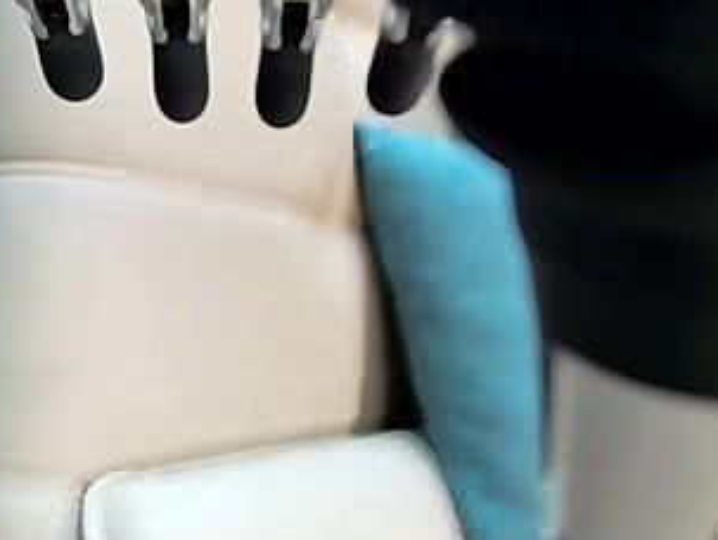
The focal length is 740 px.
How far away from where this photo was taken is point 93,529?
16.45 inches

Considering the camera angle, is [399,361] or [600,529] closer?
[600,529]

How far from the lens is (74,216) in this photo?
0.428 meters

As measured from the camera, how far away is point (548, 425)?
9.7 cm

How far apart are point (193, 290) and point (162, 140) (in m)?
0.095

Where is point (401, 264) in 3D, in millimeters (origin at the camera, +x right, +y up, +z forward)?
(37, 6, 667)

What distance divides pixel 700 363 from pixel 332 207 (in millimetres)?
525

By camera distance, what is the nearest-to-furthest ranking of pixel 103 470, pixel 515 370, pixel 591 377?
pixel 591 377 < pixel 103 470 < pixel 515 370

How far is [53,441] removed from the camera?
43.4cm

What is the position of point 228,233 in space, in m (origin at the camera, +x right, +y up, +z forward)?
(-0.085, 0.024, 0.477)

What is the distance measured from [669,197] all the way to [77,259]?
0.409 metres

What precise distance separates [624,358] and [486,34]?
38mm

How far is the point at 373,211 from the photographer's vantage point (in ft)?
2.175

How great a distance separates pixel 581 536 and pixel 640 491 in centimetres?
1.3

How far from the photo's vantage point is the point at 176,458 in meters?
0.458

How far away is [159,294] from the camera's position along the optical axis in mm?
445

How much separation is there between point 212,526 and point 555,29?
1.341 ft

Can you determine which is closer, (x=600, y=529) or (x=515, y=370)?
(x=600, y=529)

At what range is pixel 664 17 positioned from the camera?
0.063 metres

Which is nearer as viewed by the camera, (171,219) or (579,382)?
(579,382)

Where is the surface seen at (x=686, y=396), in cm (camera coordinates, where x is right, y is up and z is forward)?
(3.3, -1.3, 8.0)

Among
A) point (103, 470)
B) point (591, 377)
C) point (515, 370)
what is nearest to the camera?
point (591, 377)

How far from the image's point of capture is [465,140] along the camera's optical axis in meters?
0.089
